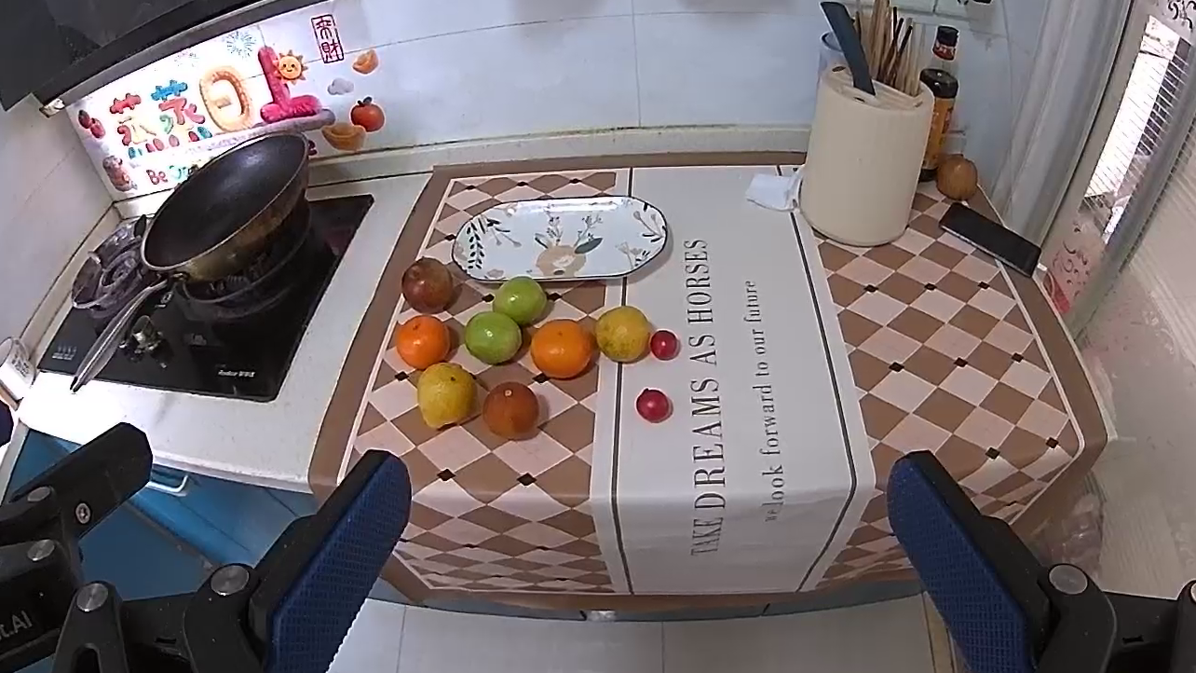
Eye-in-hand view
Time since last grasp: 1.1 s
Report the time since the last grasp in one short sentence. The time since the last grasp is 1.1 s.
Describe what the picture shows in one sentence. A kitchen counter with a patterned cloth holds assorted round fruits, a decorated plate and a utensil holder, with a frying pan on a stove to the left and gripper jaws in the foreground.
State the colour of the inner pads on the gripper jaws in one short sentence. The inner pads are dark blue.
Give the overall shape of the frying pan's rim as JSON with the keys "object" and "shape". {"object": "frying pan rim", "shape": "round"}
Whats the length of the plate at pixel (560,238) 29.0 cm or so.
